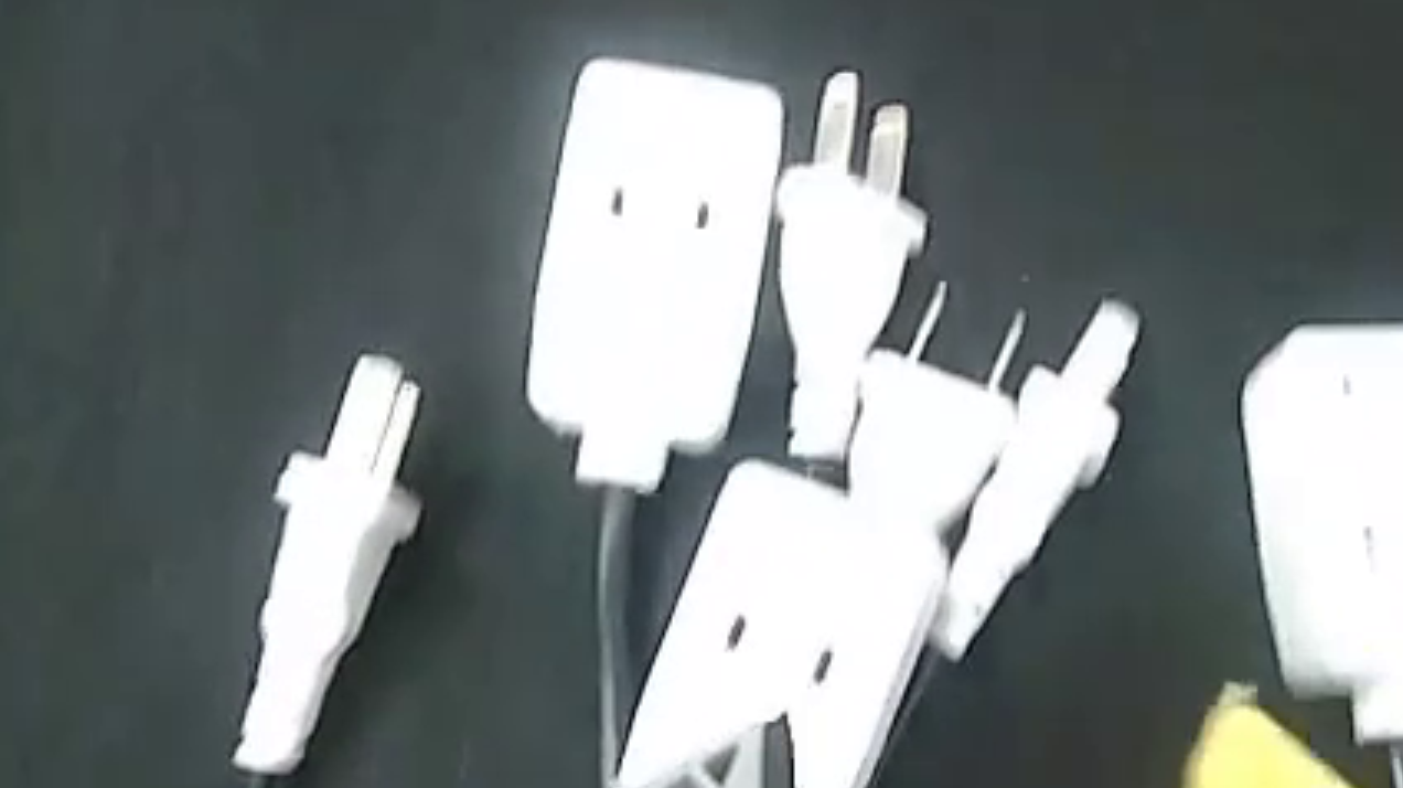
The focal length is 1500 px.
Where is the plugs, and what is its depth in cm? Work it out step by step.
Position in the image: (921, 428)
Endpoints: (860, 376), (1007, 435)
Size in pixels = sqrt((1007 - 860)**2 + (435 - 376)**2) = 158 px
True size ~ 2.3 cm
Distance = focal length * true size / size in pixels = 1500 * 2.3 / 158 = 21.8 cm
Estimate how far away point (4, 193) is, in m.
0.217
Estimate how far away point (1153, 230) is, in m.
0.235
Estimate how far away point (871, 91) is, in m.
0.235
